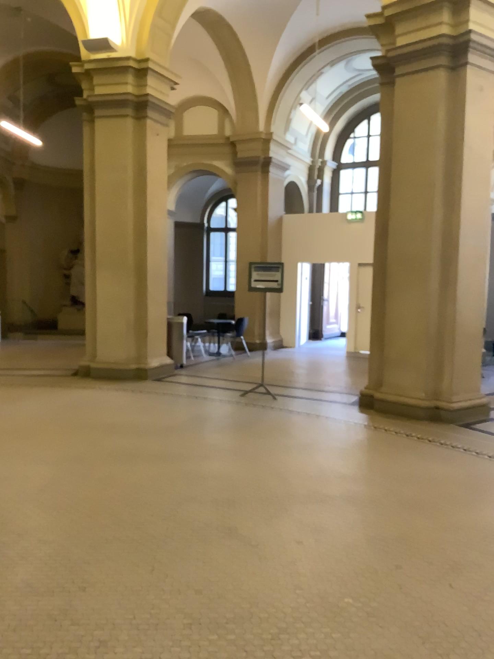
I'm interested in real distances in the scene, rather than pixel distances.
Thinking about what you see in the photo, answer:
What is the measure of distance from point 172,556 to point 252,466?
1563 mm

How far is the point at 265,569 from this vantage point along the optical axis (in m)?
3.01

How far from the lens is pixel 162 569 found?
117 inches

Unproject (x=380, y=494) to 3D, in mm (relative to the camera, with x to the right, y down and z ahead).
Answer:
(994, 1267, 4078)

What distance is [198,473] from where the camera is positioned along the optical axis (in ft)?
14.4

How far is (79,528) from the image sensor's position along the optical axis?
3432 millimetres

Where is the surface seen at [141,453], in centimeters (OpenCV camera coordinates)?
(-91, 114, 482)

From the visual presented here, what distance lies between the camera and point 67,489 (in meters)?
4.02

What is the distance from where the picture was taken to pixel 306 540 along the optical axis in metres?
3.34

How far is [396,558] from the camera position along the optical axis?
10.3ft

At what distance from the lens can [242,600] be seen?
2.72 metres

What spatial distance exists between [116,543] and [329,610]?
131 cm

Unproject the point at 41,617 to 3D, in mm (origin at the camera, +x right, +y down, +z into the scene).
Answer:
(-940, 1356, 2541)

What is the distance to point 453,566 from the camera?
308 cm
